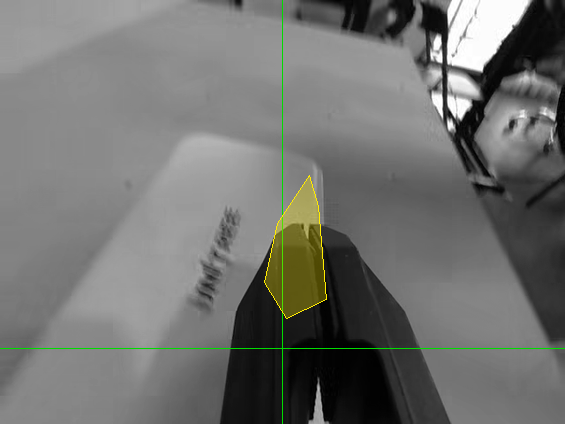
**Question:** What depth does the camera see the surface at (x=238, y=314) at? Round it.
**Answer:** Approximately 7 centimetres.

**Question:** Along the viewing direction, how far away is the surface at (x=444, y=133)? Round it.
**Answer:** Approximately 35 centimetres.

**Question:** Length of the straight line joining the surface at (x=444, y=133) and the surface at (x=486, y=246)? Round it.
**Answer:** Approximately 16 centimetres.

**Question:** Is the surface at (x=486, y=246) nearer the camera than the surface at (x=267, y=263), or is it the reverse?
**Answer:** The surface at (x=267, y=263).

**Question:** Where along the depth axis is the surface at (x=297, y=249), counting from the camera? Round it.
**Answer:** Approximately 8 centimetres.

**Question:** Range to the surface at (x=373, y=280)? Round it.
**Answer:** Approximately 7 centimetres.

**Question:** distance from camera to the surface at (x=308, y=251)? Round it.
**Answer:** Approximately 8 centimetres.

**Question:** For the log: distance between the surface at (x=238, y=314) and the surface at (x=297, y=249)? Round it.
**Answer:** Approximately 2 centimetres.

